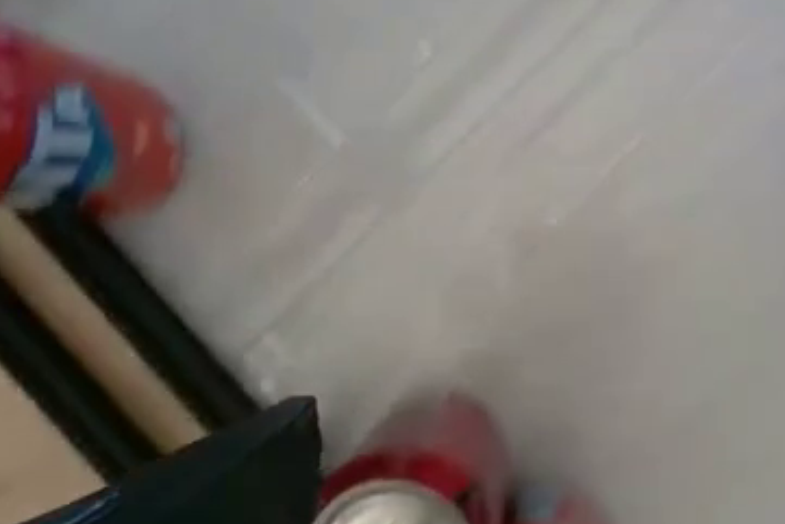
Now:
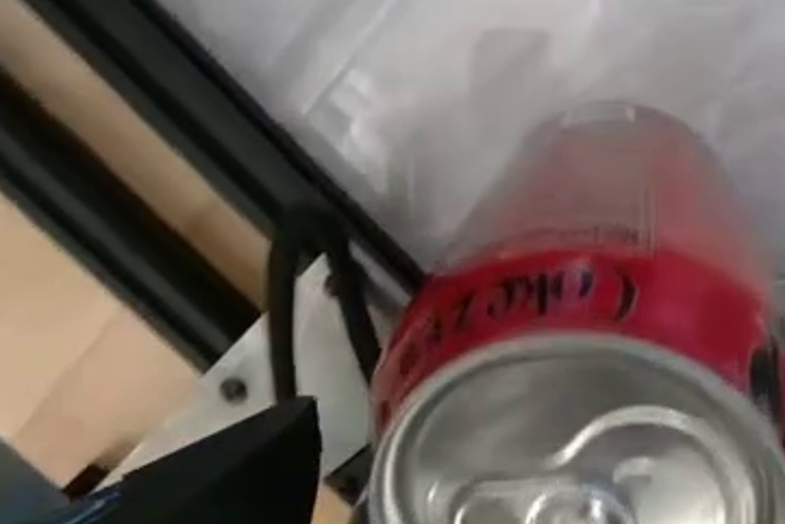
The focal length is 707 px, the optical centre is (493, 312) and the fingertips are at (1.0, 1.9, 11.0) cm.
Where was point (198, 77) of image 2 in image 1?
[186, 343]
